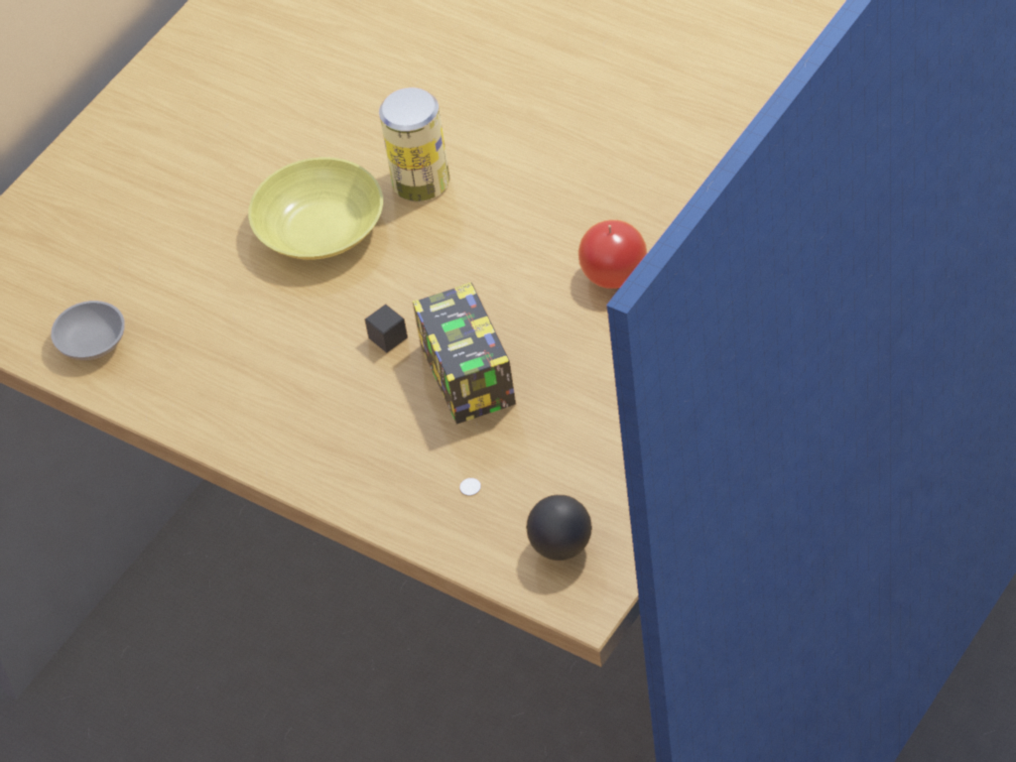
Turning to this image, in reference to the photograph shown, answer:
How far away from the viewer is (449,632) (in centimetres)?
396.6

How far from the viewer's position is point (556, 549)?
3.02 m

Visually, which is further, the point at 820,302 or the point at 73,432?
the point at 73,432

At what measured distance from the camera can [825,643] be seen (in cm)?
334.2

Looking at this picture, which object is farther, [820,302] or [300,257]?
[300,257]

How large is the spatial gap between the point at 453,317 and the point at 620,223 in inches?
8.61

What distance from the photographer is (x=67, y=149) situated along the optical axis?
351.4 cm

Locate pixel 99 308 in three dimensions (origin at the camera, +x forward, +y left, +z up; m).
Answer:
(3.327, 0.448, 0.080)

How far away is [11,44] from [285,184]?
34.9cm

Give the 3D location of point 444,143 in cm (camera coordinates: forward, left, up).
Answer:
(337.2, 7.1, 26.5)

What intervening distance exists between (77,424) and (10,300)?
1.623 ft

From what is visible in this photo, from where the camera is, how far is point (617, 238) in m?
3.25

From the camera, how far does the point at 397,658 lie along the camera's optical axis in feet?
12.95

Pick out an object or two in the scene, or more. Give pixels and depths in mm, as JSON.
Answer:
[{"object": "box", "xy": [464, 352], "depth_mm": 3160}, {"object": "coin", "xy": [470, 486], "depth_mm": 3136}]

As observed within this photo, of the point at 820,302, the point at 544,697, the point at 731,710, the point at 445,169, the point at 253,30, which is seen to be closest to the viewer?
the point at 820,302

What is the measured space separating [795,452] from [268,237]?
0.69 m

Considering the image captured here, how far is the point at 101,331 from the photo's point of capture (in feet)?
10.90

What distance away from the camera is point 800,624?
127.57 inches
